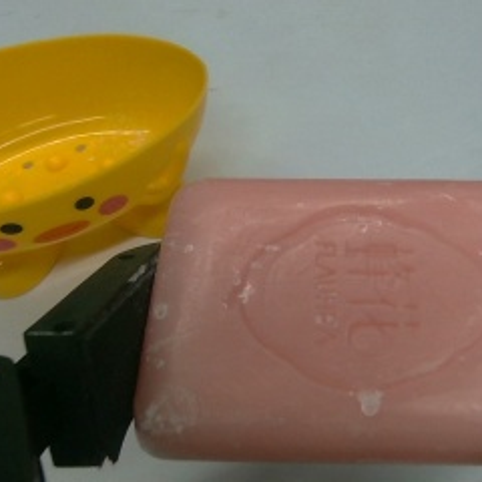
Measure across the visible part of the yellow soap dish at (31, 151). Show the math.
True span ≈ 8.9 cm
Opposite edges: (43, 41), (43, 278)
Apparent span = 278 - 41 = 237 px
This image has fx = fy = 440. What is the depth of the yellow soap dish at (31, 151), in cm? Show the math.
Distance = focal length × true span / apparent span = 440 × 8.9 / 237 = 16.5 cm
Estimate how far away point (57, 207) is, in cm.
12.7
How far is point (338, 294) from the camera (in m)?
0.073
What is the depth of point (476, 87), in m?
0.235
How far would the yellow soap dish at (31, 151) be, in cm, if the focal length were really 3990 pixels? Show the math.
Distance = focal length × true span / apparent span = 3990 × 8.9 / 237 = 149.8 cm
